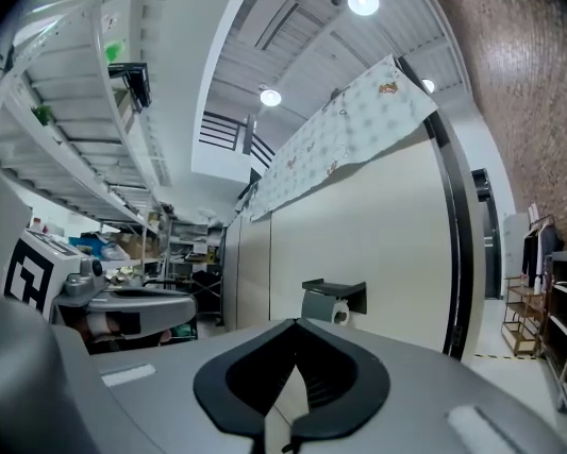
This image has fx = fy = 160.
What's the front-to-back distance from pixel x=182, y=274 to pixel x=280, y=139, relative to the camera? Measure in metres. around 1.50m
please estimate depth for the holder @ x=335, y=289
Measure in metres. around 0.38m
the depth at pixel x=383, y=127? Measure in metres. around 0.39m
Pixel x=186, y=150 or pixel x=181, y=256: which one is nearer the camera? pixel x=186, y=150
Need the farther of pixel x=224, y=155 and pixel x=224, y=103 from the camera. pixel x=224, y=103
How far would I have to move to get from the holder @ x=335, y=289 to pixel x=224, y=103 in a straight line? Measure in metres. around 5.48m
